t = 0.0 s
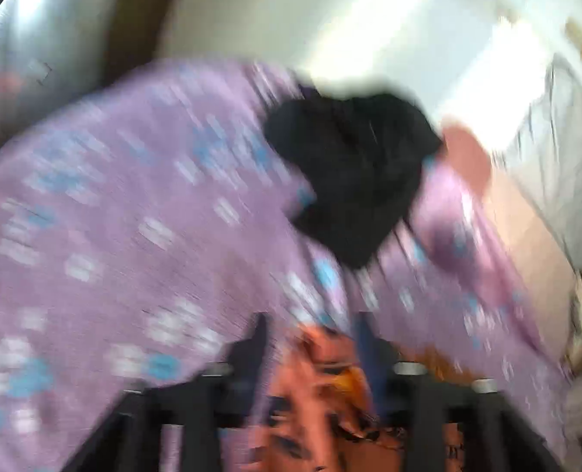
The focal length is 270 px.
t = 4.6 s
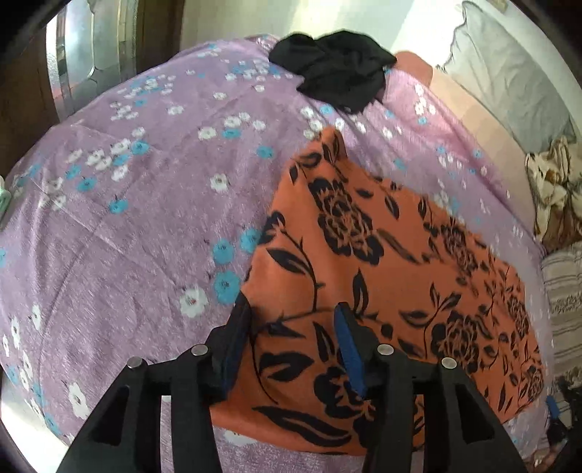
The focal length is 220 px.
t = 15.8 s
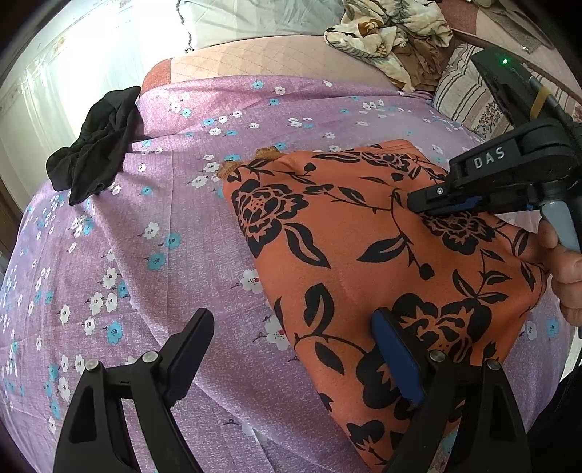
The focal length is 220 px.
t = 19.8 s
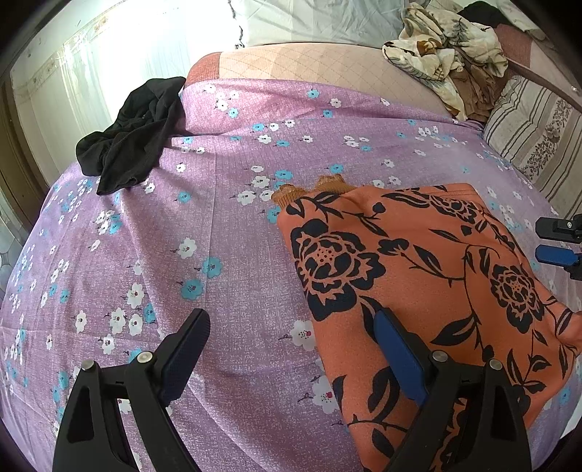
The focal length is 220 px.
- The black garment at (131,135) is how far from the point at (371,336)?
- 49.1 cm.
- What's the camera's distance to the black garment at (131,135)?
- 31.2 cm.
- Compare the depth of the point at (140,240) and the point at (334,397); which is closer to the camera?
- The point at (334,397).
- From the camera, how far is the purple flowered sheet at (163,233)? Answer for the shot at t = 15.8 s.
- 21.1 cm.
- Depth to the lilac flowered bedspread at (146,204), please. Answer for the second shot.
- 14.3 cm.
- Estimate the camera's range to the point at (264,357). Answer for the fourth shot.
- 13.9 cm.
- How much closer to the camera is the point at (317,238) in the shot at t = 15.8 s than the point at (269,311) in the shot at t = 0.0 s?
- 8.4 cm.
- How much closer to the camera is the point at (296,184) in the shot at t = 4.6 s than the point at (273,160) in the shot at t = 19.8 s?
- 14.9 cm.
